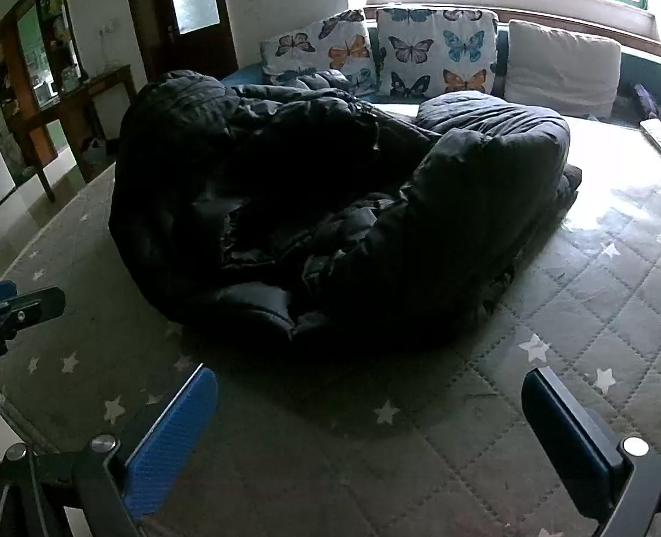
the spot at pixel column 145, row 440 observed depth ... 3 inches
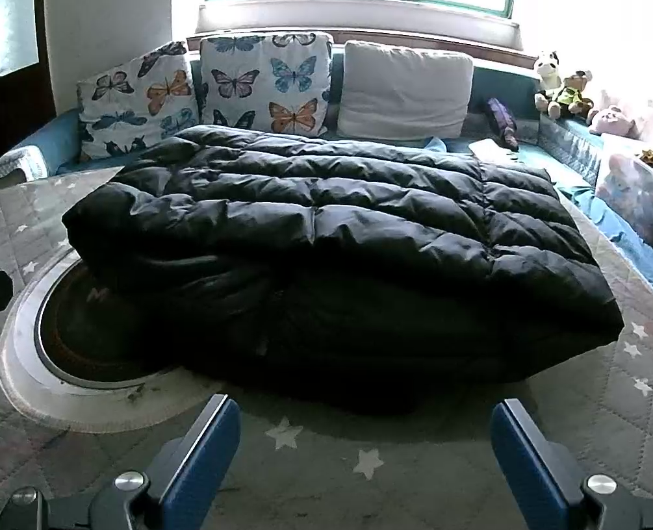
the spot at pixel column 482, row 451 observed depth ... 8 inches
